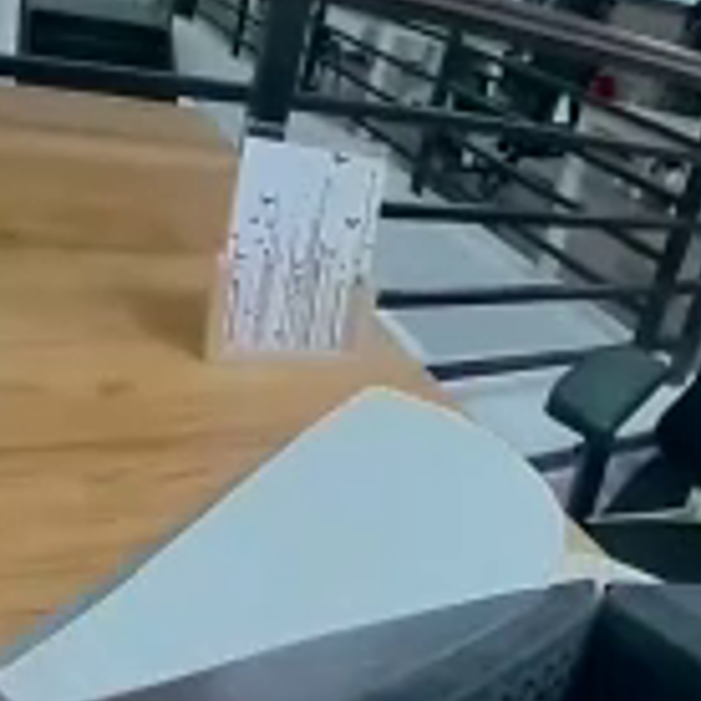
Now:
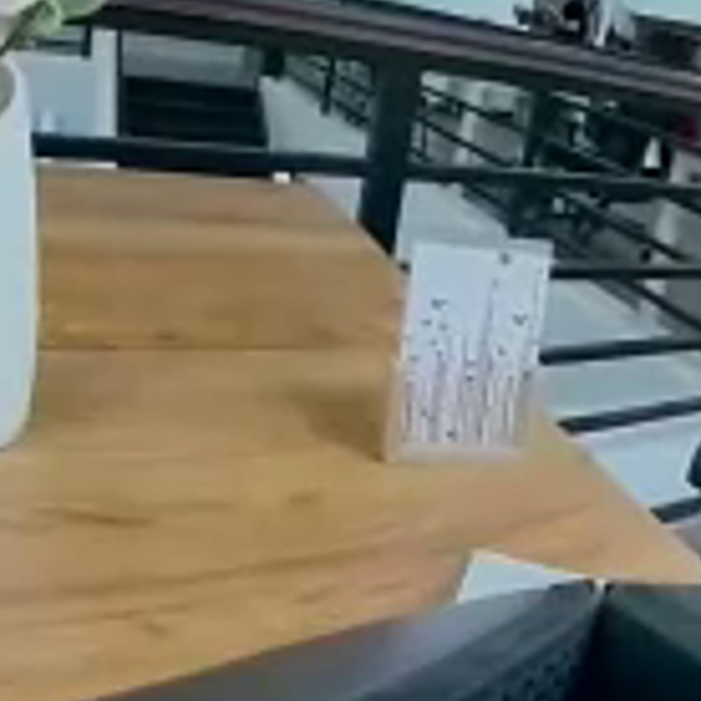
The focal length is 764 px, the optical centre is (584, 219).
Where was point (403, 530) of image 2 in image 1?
[211, 422]
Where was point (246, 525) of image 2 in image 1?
[53, 409]
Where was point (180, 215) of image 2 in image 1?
[39, 125]
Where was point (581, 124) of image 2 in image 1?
[495, 77]
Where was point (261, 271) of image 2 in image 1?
[113, 180]
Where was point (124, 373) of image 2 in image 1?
out of view
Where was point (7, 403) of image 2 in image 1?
out of view
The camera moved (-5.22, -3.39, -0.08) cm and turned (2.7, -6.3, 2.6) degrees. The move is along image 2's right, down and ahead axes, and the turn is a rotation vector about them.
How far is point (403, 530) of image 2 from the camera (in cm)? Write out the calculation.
In image 1: (211, 422)
Lens distortion: too large to triangulate
Depth: about 39.4 cm
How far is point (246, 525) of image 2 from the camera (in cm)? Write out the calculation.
In image 1: (53, 409)
Lens distortion: too large to triangulate
Depth: about 36.3 cm
